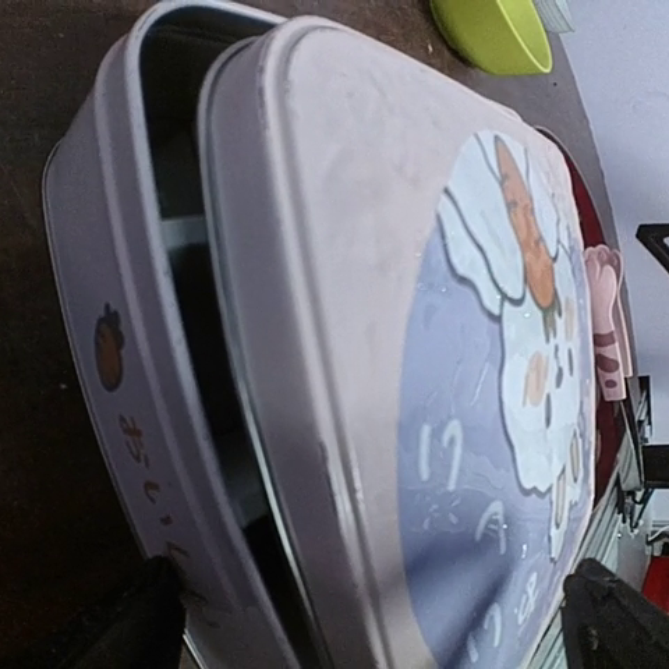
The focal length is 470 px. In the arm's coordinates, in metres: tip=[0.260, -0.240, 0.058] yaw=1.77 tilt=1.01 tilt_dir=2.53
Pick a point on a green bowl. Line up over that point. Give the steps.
Green bowl: at (498, 35)
Where the gripper would land: (373, 591)
Offset right in the picture: about 0.116 m
Offset up in the picture: about 0.264 m
Picture right, in the arm's axes = (cos(yaw), sin(yaw)) = (cos(1.77), sin(1.77)) = (-0.198, 0.980)
Picture up, in the arm's axes = (-sin(yaw), cos(yaw)) = (-0.980, -0.198)
Move = offset right * picture right + offset up * picture up = 0.116 * (-0.198, 0.980) + 0.264 * (-0.980, -0.198) = (-0.282, 0.061) m
Target = tip + move = (0.260, -0.240) + (-0.282, 0.061) = (-0.022, -0.179) m
Length of the move = sqrt((-0.282)^2 + 0.061^2) = 0.289 m
Lined up before the move (within 0.02 m)? 0.289 >= 0.02, so no
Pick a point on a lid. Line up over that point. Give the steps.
Lid: at (399, 244)
Where the gripper would land: (373, 591)
Offset right in the picture: about -0.023 m (as if seen from straight overhead; perspective puts the point's pixel right of the landing spot)
Offset up in the picture: about 0.064 m
Picture right, in the arm's axes = (cos(yaw), sin(yaw)) = (cos(1.77), sin(1.77)) = (-0.198, 0.980)
Picture up, in the arm's axes = (-sin(yaw), cos(yaw)) = (-0.980, -0.198)
Move = offset right * picture right + offset up * picture up = -0.023 * (-0.198, 0.980) + 0.064 * (-0.980, -0.198) = (-0.058, -0.035) m
Target = tip + move = (0.260, -0.240) + (-0.058, -0.035) = (0.202, -0.275) m
Length of the move = sqrt((-0.058)^2 + (-0.035)^2) = 0.068 m
Lined up before the move (within 0.02 m)? 0.068 >= 0.02, so no
